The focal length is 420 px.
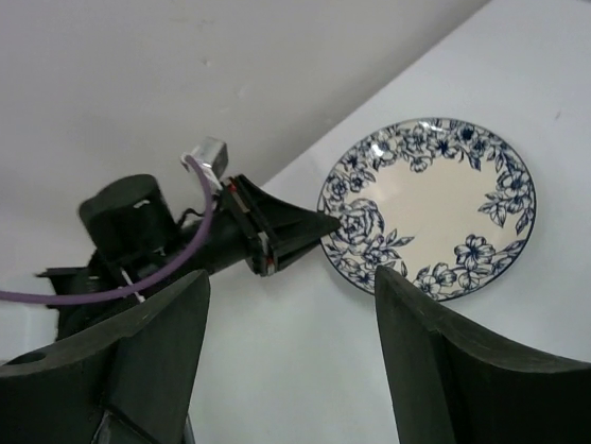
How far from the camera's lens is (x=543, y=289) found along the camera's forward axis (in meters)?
0.368

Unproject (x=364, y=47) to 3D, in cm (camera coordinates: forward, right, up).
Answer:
(60.1, 10.0, 25.2)

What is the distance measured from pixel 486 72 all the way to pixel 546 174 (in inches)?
7.34

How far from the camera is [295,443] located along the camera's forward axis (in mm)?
412

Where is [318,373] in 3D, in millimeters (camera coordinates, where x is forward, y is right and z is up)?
(438, 25, -159)

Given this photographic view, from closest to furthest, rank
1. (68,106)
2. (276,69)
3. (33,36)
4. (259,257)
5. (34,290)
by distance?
1. (34,290)
2. (259,257)
3. (33,36)
4. (68,106)
5. (276,69)

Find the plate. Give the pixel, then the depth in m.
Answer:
[432, 204], 0.464 m

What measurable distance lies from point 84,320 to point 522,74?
21.52 inches

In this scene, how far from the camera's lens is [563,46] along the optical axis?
0.494 m

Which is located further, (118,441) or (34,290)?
(34,290)

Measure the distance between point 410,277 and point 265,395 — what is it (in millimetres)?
202

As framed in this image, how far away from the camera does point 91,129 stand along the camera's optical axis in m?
0.550

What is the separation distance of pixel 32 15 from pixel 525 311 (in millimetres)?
580

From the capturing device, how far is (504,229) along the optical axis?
0.405 m

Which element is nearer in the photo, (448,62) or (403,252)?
(403,252)

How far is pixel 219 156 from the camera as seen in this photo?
1.489ft

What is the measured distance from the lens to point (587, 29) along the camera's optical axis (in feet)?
1.607

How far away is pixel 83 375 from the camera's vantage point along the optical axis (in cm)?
6.7
